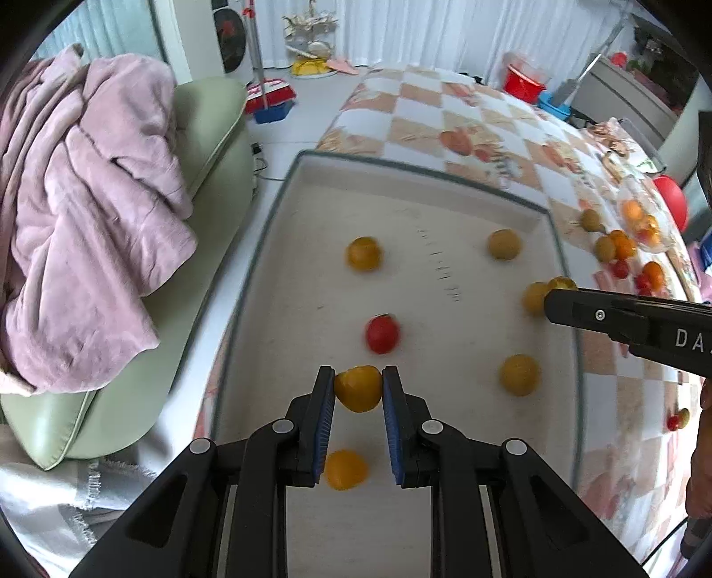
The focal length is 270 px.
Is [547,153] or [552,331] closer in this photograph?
[552,331]

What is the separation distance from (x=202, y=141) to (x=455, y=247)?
1.839 ft

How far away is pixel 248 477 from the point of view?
5.5cm

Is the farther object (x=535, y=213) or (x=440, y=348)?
(x=535, y=213)

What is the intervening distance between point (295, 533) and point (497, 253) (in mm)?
228

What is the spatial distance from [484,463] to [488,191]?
0.618ft

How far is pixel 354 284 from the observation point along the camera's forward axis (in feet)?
0.563

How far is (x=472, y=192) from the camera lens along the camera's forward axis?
0.186 m

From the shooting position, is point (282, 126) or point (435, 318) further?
point (282, 126)

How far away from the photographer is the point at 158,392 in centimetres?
50.2

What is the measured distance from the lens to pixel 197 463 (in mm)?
58

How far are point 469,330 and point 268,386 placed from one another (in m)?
0.128

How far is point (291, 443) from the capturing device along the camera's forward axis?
0.242ft

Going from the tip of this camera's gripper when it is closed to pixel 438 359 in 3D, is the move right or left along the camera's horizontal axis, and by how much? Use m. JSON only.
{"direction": "right", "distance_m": 0.048}

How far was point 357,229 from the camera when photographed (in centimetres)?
18.9

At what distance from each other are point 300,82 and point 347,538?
2152 mm

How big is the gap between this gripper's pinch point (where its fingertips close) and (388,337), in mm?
27

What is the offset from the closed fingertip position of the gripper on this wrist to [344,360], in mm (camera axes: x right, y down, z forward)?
(-8, -2, 23)

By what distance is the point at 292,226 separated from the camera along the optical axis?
0.606 feet

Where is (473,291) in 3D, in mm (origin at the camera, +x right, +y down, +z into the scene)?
(79, -8, 177)

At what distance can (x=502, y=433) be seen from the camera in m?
0.142

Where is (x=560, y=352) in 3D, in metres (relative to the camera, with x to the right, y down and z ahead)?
(0.141, 0.034, 0.152)

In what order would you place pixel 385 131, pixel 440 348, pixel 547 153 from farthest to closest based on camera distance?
pixel 547 153 > pixel 385 131 > pixel 440 348

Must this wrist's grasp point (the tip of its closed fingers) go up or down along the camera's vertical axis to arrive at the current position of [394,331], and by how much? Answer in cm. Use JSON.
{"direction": "up", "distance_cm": 2.0}

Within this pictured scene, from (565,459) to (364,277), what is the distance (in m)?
0.183

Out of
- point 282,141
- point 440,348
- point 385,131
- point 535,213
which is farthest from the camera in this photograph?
point 282,141

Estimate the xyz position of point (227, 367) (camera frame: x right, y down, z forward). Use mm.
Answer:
(-63, 31, 119)
